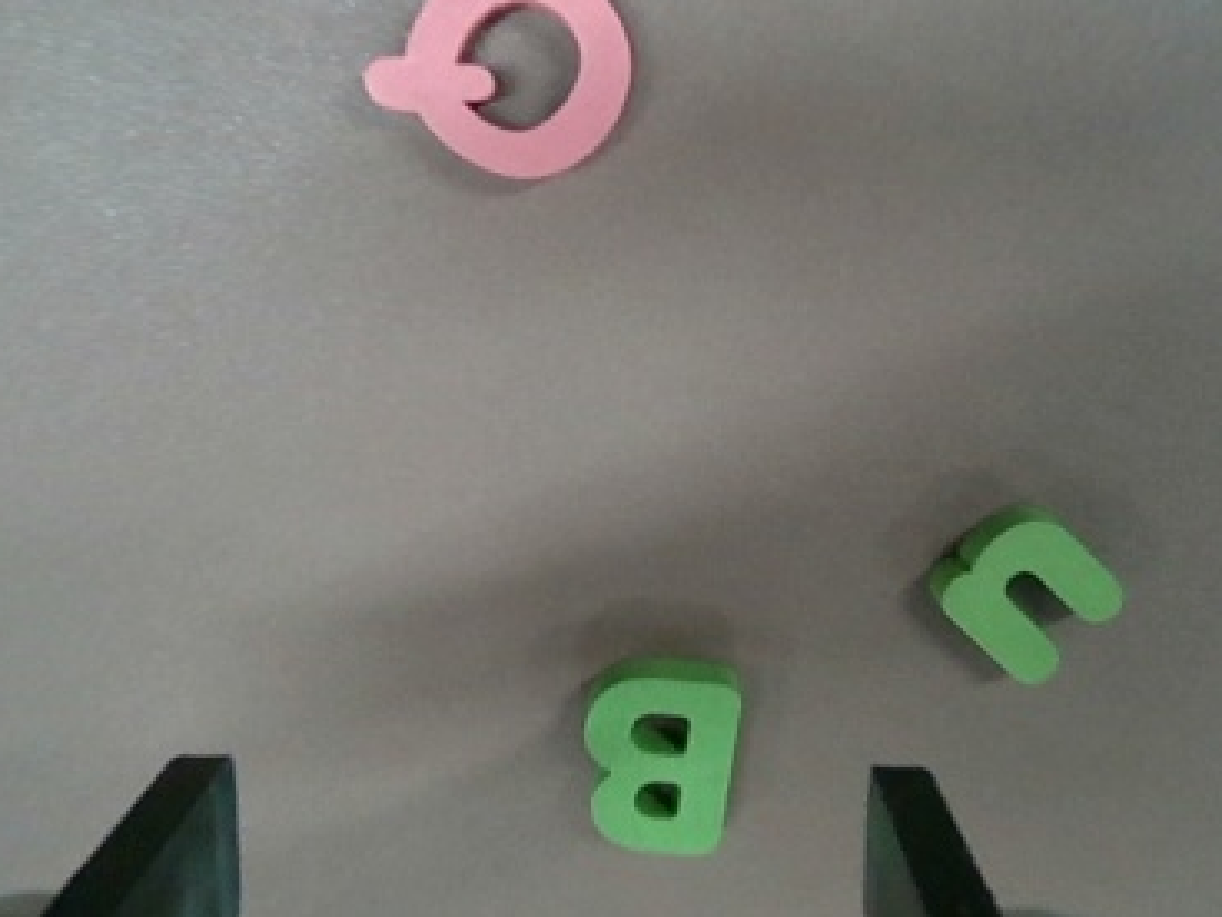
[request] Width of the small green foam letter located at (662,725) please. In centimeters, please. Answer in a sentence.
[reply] The real width of the small green foam letter located at (662,725) is roughly 2.3 centimeters.
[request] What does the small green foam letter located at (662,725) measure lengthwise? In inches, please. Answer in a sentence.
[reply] The longest measurement of the small green foam letter located at (662,725) is around 1.3 inches.
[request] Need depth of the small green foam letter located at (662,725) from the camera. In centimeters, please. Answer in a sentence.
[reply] The estimated depth of the small green foam letter located at (662,725) from the camera is 21.8 centimeters.
